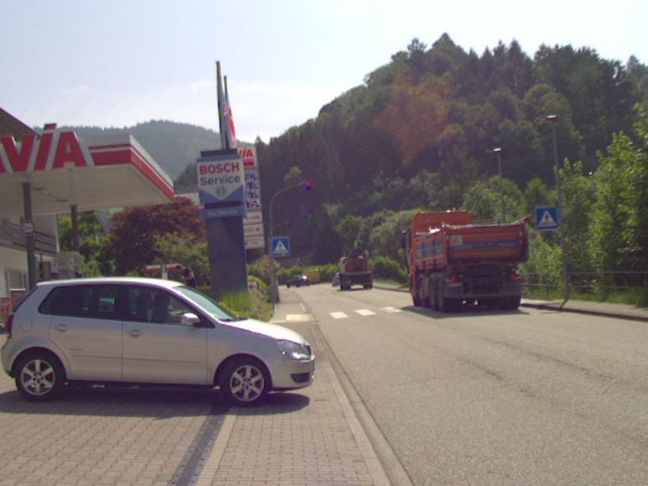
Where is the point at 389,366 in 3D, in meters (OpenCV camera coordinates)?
(1.08, 2.00, 13.25)

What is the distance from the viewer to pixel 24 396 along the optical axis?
898 cm

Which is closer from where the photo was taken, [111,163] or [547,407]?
[547,407]

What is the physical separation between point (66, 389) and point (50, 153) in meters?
12.6

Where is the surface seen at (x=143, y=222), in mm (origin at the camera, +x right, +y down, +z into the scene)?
(-12466, -1404, 53857)

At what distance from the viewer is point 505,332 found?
55.6 ft

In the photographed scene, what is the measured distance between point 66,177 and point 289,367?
577 inches

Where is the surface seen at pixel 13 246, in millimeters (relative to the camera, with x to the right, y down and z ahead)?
(-14443, 177, 35934)

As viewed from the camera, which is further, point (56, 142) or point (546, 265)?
point (546, 265)

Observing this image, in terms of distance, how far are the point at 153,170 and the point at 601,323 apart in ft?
45.4

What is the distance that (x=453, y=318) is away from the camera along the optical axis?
23552 mm

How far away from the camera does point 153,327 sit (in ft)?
29.9

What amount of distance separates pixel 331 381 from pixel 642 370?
425 cm

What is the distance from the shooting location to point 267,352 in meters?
9.07

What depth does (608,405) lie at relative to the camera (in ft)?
26.3

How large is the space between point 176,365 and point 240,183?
37.5 ft

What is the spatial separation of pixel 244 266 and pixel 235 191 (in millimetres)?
1891

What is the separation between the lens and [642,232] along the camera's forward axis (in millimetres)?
23243

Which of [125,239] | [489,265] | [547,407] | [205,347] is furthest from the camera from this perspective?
[125,239]

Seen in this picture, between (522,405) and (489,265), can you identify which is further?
(489,265)

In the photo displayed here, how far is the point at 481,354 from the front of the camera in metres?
13.6

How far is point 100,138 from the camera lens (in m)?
20.9

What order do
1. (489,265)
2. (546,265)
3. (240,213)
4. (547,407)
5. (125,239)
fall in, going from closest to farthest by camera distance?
(547,407) → (240,213) → (489,265) → (546,265) → (125,239)
